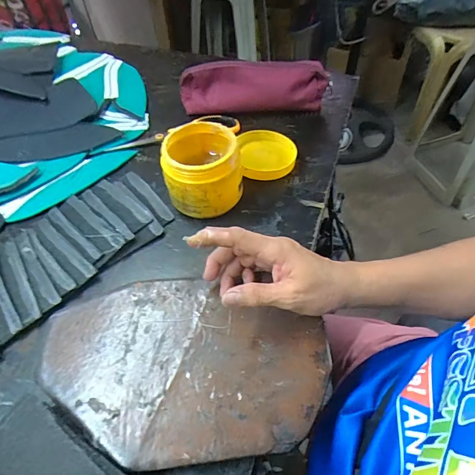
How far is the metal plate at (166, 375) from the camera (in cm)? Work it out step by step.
Edge pixels: (40, 385), (328, 346)
Physical size ~ 26.9 cm
Apparent size = sqrt((328 - 40)**2 + (385 - 346)**2) = 291 px
Focal length ~ 380 px
Distance = focal length * physical size / apparent size = 380 * 26.9 / 291 = 35.1 cm
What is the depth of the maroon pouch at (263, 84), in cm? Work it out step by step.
Edge pixels: (180, 88), (329, 83)
Physical size ~ 24.2 cm
Apparent size = sqrt((329 - 180)**2 + (88 - 83)**2) = 149 px
Distance = focal length * physical size / apparent size = 380 * 24.2 / 149 = 61.7 cm
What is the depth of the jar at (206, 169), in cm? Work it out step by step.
Edge pixels: (198, 120), (198, 218)
Physical size ~ 12.5 cm
Apparent size = 218 - 120 = 98 px
Distance = focal length * physical size / apparent size = 380 * 12.5 / 98 = 48.5 cm
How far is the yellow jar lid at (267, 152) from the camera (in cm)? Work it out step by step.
Edge pixels: (239, 152), (298, 152)
Physical size ~ 8.4 cm
Apparent size = 298 - 239 = 59 px
Distance = focal length * physical size / apparent size = 380 * 8.4 / 59 = 54.1 cm
